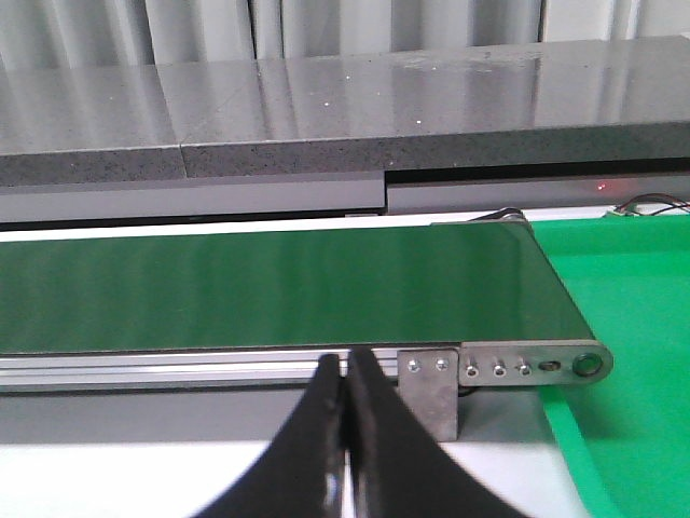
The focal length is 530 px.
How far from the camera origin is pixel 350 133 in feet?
1.909

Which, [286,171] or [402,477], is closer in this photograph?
[402,477]

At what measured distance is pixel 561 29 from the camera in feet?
3.527

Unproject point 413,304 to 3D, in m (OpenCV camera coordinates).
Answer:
(0.044, 0.036, 0.328)

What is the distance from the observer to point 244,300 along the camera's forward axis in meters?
0.345

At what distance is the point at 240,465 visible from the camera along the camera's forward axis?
316mm

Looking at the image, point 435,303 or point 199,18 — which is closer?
point 435,303

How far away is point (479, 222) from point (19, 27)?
1.169 meters

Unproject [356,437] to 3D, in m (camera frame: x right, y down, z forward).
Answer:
(0.002, 0.031, 0.088)

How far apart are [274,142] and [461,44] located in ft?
2.318

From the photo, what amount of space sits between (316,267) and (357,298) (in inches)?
2.03

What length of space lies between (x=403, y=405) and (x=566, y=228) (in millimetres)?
450

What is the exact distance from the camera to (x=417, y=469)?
70 mm

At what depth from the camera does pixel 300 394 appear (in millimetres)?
367

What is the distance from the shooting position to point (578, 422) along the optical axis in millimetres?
323

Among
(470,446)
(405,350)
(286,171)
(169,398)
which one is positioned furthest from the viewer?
(286,171)

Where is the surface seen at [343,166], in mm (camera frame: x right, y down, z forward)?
(2, -87, 581)

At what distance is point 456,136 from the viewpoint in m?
0.559

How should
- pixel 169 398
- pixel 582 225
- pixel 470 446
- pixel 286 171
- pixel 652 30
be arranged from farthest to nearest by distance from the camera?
pixel 652 30
pixel 286 171
pixel 582 225
pixel 169 398
pixel 470 446

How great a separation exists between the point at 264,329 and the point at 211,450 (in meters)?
0.084

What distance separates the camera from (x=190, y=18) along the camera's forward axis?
114.6 centimetres

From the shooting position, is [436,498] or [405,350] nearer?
[436,498]

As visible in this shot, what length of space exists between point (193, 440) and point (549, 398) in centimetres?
21.6
